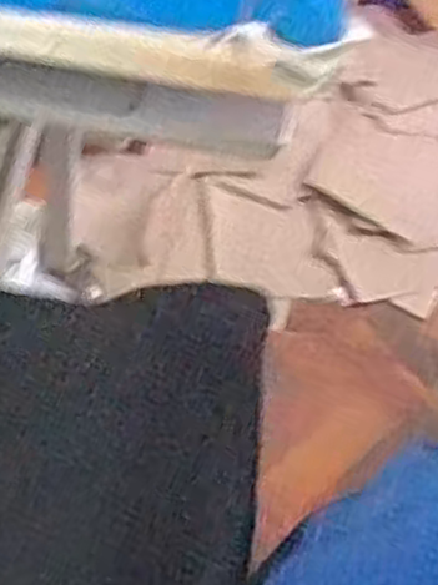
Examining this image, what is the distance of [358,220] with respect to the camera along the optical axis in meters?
1.68

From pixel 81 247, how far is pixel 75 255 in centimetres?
4.1

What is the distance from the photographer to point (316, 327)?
5.185 feet

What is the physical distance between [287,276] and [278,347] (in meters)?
0.14

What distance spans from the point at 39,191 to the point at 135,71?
85.4cm

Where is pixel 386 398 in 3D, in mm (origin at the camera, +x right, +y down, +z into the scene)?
(272, 170, 1571)

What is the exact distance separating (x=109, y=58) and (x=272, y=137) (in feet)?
0.51

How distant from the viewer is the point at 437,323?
1.63 meters

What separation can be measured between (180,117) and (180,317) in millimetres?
144

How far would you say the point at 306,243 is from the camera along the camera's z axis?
1.64 meters

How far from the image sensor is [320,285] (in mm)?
1619

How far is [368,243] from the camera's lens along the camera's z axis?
166.3 cm

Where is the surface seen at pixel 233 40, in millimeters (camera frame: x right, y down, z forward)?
(9, -136, 473)

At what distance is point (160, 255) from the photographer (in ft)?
5.14

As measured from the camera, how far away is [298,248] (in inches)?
64.34

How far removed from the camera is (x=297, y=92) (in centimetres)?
50.3

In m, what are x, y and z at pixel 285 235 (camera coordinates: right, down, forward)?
(0.117, -0.106, 1.637)
